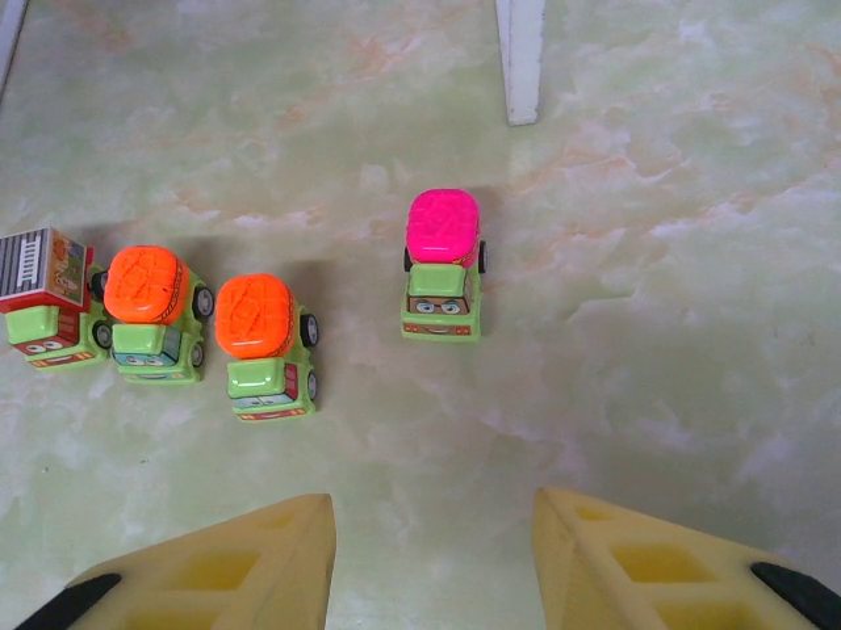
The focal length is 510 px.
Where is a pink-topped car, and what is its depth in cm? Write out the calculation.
Position in the image: (444, 256)
Endpoints: (442, 340), (449, 189)
Apparent size = sqrt((449 - 442)^2 + (340 - 189)^2) = 151 px
True size ≈ 5.4 cm
Distance from the camera = focal length * true size / apparent size = 510 * 5.4 / 151 = 18.2 cm
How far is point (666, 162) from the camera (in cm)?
21.0
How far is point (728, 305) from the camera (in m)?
0.188
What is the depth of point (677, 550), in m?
0.069
